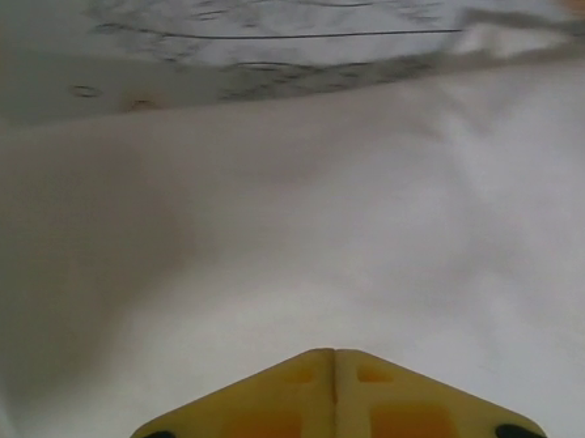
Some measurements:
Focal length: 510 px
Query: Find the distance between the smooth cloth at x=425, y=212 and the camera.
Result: approx. 161 mm
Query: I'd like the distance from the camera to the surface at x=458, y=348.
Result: approx. 170 mm
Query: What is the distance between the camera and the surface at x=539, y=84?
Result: approx. 172 mm
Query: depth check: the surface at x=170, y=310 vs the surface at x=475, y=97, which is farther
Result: the surface at x=475, y=97
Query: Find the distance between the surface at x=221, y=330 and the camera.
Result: approx. 148 mm
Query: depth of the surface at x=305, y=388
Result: approx. 76 mm
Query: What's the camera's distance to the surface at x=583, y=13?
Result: approx. 191 mm
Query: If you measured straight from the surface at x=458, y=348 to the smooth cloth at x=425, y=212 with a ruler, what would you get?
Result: approx. 48 mm
